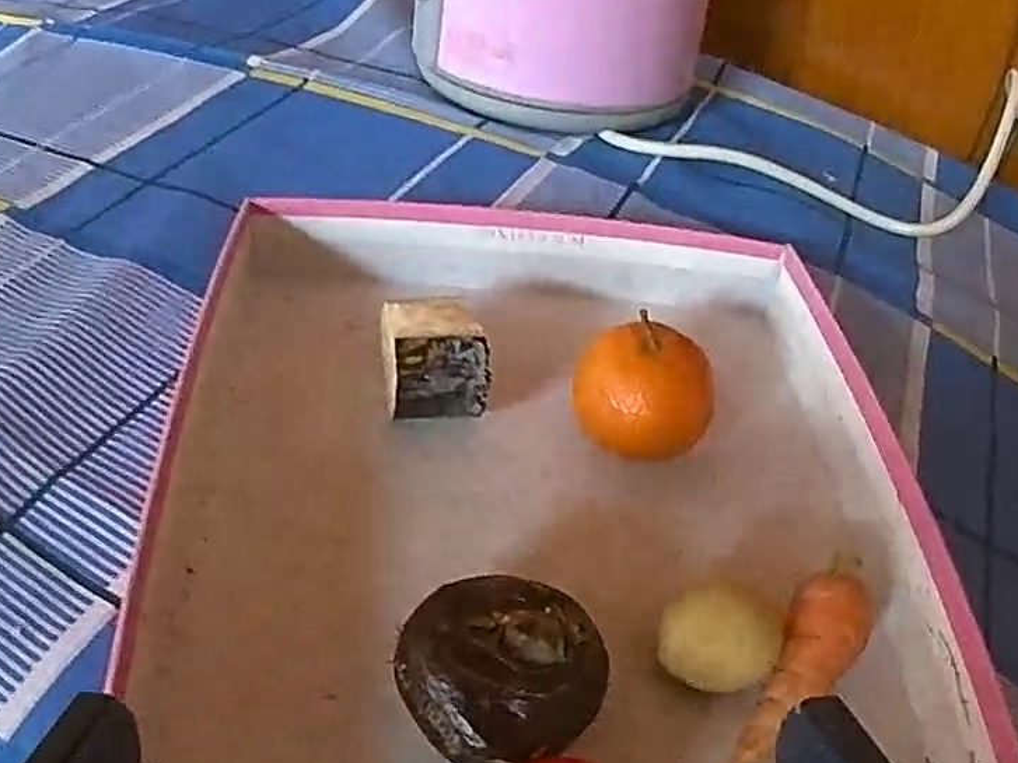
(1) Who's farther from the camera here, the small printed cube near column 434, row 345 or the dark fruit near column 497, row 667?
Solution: small printed cube
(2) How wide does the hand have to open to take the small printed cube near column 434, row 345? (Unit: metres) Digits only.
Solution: 0.027
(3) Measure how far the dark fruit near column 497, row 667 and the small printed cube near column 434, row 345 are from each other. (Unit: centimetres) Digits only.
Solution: 9.0
